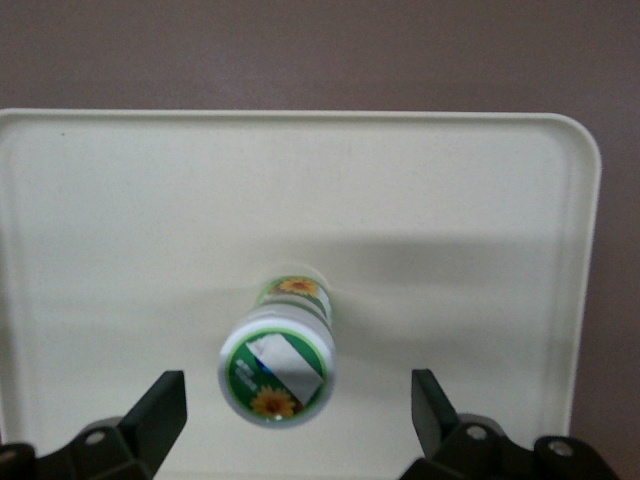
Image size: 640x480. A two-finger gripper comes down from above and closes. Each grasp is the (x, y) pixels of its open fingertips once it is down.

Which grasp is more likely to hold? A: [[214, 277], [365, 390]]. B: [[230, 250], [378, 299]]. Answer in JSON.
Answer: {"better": "A", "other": "slips"}

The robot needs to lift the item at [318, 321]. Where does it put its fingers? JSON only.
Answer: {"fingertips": [[212, 323], [358, 363]]}

